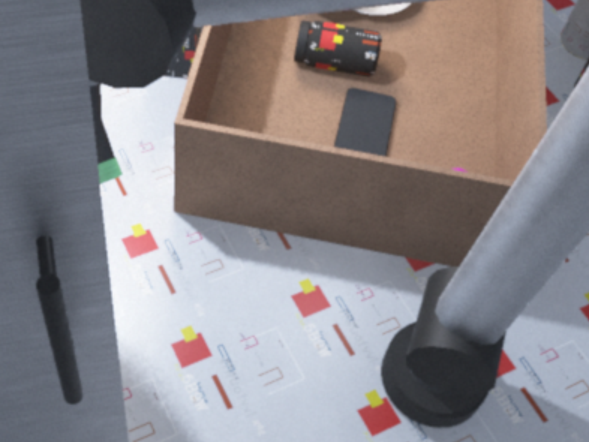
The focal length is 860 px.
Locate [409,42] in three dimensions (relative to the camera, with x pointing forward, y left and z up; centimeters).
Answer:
(126.9, -16.8, 26.1)

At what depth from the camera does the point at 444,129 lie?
118.1 centimetres

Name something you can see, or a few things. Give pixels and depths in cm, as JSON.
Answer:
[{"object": "jar", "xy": [337, 48], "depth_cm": 117.1}, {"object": "phone", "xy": [366, 122], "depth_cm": 116.2}]

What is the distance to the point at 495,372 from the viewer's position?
0.83m

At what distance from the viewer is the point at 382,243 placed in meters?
1.04

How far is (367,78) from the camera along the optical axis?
1.22m

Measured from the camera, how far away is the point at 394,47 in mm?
1261

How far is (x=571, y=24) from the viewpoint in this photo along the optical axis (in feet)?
4.16

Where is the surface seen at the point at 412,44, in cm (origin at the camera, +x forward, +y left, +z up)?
(126.8, -17.2, 25.8)

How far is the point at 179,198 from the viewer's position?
103.4cm

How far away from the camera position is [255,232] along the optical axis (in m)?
1.06
